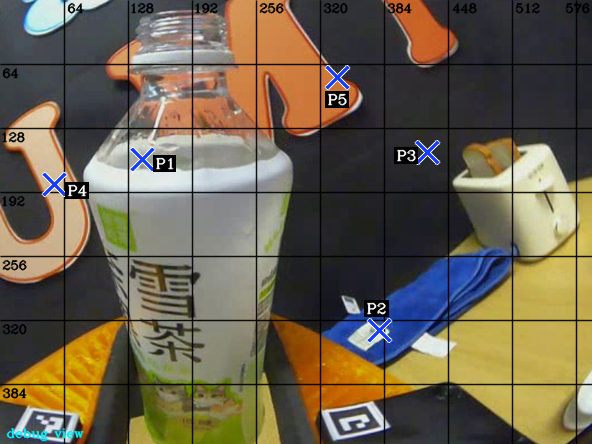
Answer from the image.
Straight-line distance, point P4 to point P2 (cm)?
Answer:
55.3 cm
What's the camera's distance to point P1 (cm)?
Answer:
7.5 cm
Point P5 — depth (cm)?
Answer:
52.9 cm
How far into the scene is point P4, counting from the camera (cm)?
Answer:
46.1 cm
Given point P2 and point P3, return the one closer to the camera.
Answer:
Point P2
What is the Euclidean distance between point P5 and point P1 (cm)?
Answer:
52.4 cm
